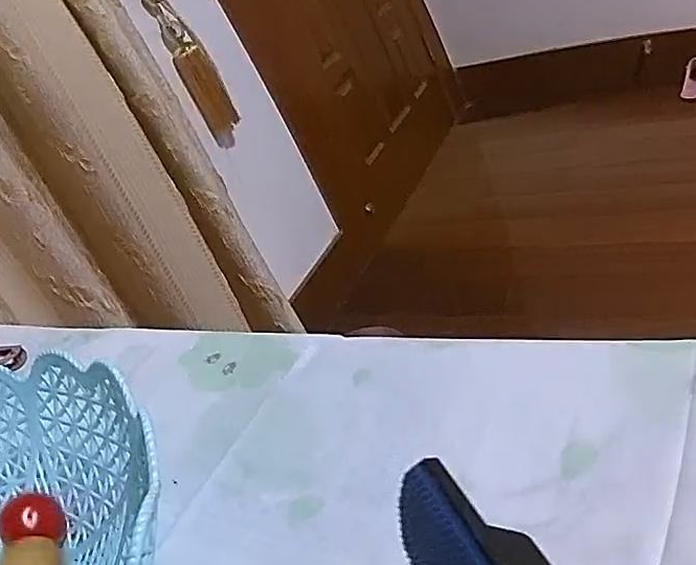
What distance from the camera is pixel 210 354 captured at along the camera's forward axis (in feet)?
0.950

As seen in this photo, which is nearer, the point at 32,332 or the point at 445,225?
the point at 32,332

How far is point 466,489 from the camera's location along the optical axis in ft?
0.591

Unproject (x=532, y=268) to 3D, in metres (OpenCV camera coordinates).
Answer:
(0.463, -0.036, 1.559)

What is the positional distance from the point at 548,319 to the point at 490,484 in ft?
4.216

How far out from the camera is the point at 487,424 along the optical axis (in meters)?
0.198

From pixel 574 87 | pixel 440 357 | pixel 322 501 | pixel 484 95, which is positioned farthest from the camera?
pixel 484 95

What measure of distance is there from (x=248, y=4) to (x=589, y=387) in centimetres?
146.3

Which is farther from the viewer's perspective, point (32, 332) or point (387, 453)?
point (32, 332)

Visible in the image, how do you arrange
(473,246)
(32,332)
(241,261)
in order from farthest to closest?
(473,246) → (241,261) → (32,332)

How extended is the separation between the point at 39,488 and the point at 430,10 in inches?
93.68

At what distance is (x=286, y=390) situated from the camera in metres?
0.248

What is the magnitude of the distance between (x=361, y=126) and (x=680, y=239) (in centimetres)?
94.0

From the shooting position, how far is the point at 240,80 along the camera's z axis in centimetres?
139.6

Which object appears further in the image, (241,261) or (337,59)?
(337,59)

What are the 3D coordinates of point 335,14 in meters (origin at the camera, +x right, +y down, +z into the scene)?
(-0.003, -0.770, 1.756)

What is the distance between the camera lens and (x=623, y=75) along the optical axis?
6.903 feet

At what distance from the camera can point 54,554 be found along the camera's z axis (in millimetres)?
189

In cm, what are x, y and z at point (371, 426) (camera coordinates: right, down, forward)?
(0.9, 4.8, 21.6)

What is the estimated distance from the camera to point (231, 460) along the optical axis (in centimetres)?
22.5

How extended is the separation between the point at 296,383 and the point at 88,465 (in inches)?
3.39

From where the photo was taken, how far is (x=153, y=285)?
984 millimetres

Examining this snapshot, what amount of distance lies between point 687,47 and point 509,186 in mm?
893
